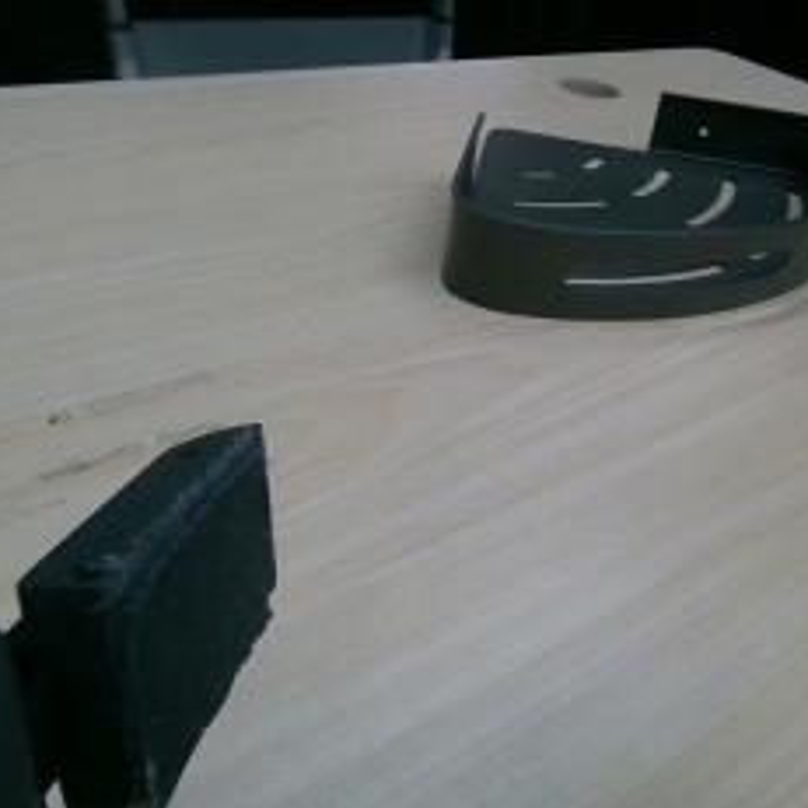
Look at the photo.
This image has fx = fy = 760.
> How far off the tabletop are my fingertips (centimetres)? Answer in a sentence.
The tips are 9.3 cm up.
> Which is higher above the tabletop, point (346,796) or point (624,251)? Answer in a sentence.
It's point (624,251).
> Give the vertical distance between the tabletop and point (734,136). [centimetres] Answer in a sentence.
Its height is 1.9 cm.
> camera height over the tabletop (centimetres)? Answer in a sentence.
The camera is at 17.0 cm.
